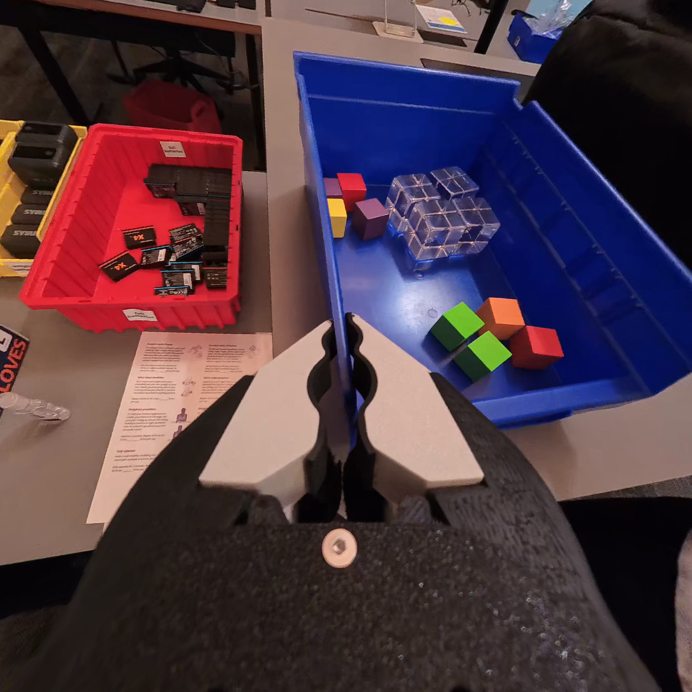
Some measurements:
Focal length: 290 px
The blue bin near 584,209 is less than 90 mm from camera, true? no
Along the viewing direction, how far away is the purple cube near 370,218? 262 mm
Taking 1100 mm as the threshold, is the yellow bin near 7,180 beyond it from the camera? no
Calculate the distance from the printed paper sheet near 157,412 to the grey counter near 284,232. 349 mm
